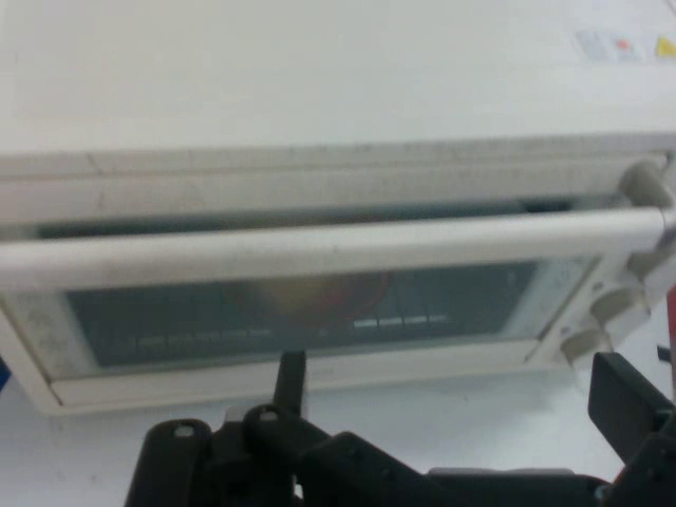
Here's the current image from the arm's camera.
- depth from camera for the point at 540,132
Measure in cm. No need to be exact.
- Its depth is about 35cm.
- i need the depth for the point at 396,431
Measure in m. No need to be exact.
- Close to 0.55m.
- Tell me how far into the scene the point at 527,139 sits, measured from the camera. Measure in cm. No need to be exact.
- I'd estimate 35cm.
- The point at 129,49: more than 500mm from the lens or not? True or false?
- false
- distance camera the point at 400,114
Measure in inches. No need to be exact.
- Its depth is about 14in.
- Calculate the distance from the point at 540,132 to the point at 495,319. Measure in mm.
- Straight line: 186mm.
